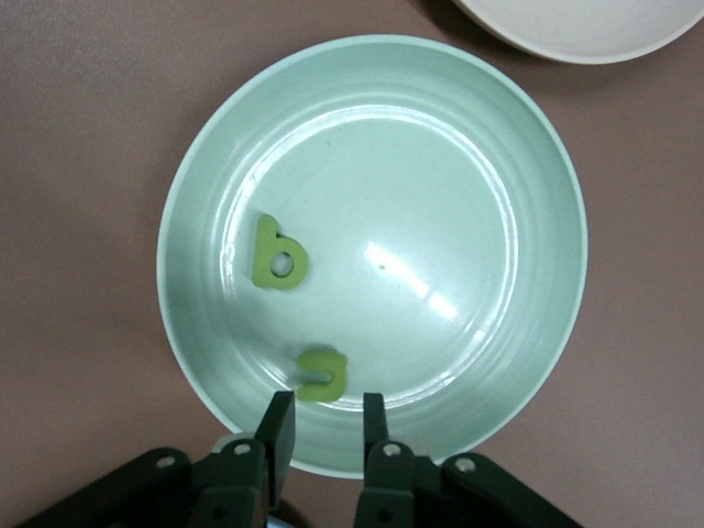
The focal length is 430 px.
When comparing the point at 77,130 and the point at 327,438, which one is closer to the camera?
the point at 77,130

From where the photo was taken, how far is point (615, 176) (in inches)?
9.42

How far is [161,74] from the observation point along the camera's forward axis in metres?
0.18

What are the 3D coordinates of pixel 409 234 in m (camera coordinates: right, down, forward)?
(0.027, -0.017, 0.211)

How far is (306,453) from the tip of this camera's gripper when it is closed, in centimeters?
4.3

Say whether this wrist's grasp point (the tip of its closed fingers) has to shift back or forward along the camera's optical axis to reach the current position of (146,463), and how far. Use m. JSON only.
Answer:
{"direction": "back", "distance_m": 0.052}

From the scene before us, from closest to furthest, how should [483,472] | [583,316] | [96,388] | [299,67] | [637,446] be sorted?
[483,472] < [299,67] < [96,388] < [583,316] < [637,446]

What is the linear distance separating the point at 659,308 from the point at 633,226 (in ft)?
0.19

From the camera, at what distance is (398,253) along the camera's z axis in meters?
0.21

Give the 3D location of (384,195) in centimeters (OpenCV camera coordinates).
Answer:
(1.4, -3.5, 20.5)

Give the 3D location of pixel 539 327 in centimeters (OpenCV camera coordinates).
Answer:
(9.5, 3.0, 21.8)

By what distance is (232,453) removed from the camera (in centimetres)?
11.9

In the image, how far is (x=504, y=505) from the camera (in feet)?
0.31

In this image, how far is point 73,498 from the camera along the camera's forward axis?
0.340 feet

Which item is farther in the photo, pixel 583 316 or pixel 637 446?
pixel 637 446

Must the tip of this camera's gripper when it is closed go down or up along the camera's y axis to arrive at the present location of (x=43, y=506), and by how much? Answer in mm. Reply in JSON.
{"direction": "down", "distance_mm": 48}

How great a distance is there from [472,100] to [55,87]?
0.581 ft

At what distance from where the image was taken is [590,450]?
0.874 feet

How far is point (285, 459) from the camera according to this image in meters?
0.15

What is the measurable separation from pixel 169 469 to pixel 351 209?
0.13 m

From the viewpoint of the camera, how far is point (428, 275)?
0.22 metres

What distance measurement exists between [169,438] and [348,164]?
0.513 feet

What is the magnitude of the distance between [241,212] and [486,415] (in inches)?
6.14

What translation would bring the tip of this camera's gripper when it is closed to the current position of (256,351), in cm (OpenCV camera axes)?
(-3.6, -2.4, 3.4)

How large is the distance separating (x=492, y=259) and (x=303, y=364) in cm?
11.1

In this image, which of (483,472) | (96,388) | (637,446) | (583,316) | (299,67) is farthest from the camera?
(637,446)

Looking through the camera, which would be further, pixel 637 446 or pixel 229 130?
pixel 637 446
